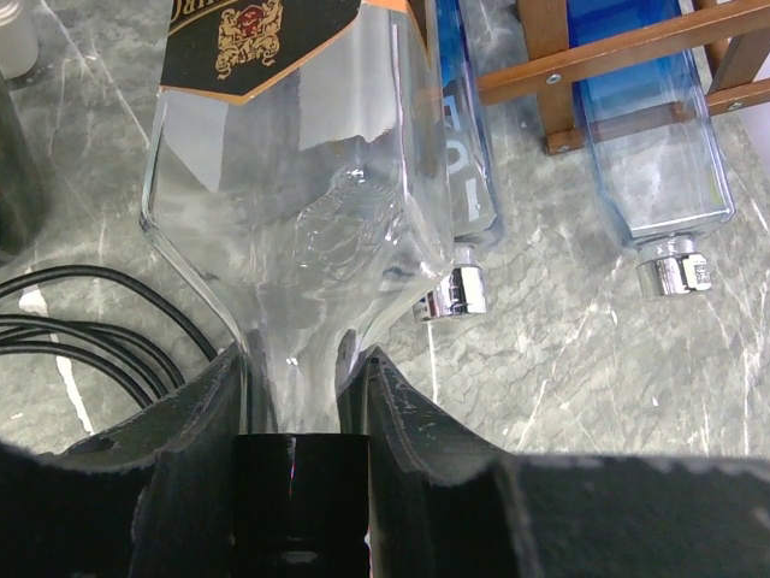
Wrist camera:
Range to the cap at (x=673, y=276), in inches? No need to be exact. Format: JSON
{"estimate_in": 11}
